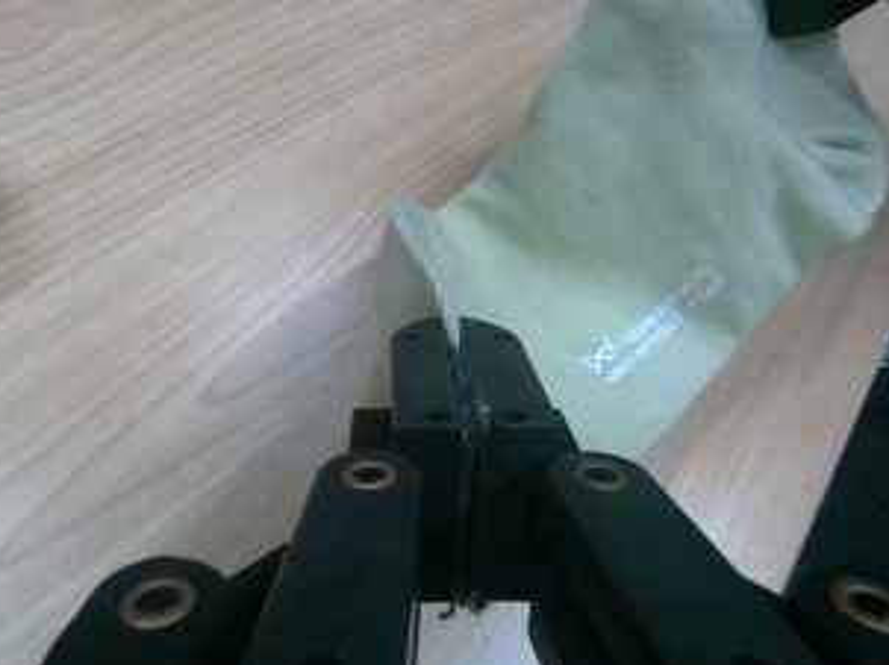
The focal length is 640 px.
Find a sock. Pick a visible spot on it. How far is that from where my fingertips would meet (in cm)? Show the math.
Where the fingertips would meet: at (446, 390), depth: about 11.2 cm
Sock: at (681, 222), depth: about 14.8 cm
Ahead = object depth - fingertip depth = 14.8 - 11.2 = 3.6 cm
Right of the fingertips: about 5.8 cm
Down from the fingertips: about -3.7 cm
Straight-line distance = sqrt(ahead^2 + right^2 + down^2) = sqrt(3.6^2 + 5.8^2 + (-3.7)^2) = 7.8 cm
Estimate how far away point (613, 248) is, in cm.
14.8
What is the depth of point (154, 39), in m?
0.210
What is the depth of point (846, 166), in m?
0.142
